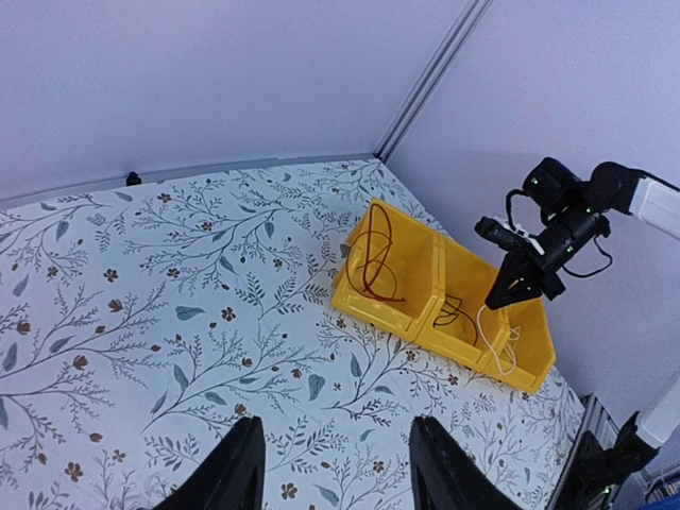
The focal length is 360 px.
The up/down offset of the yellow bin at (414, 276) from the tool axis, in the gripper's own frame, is 17.2 cm down.
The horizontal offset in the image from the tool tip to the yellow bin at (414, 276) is 11.2 cm to the right.
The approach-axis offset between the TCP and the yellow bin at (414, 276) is 39.1 cm.
